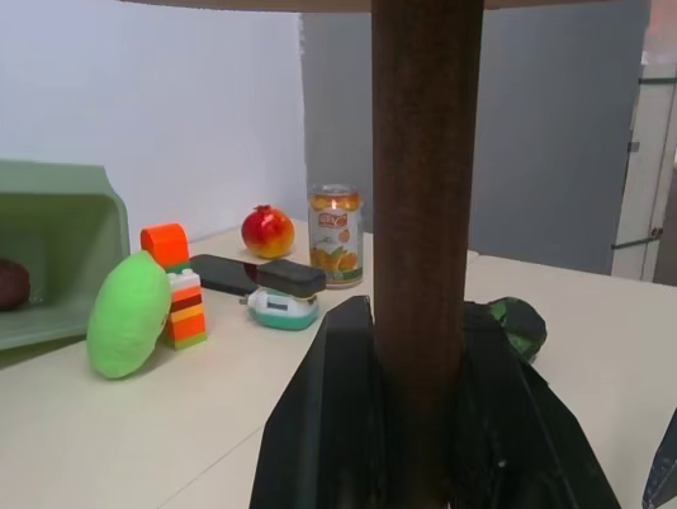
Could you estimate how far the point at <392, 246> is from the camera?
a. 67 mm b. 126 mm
a. 67 mm
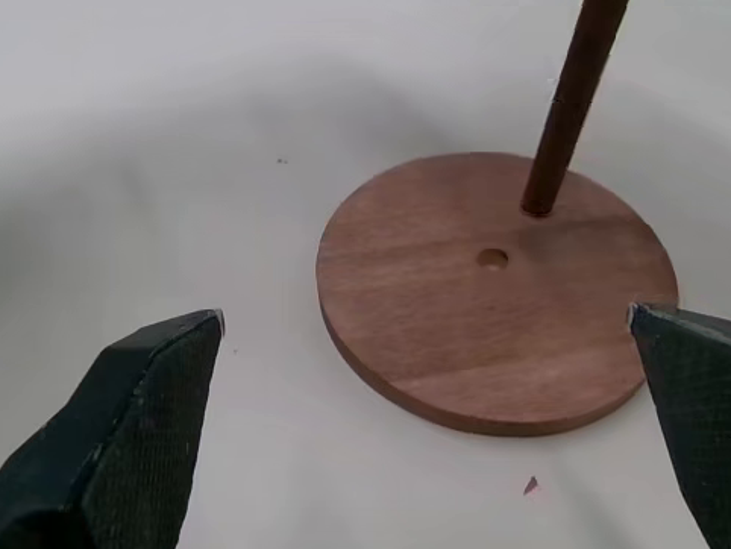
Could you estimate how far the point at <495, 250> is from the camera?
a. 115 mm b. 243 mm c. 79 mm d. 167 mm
b. 243 mm
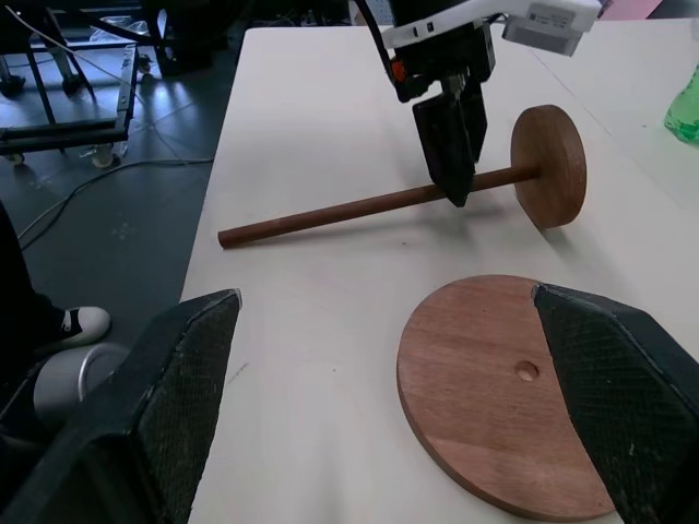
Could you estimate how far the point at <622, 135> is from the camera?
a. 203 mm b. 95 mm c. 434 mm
c. 434 mm
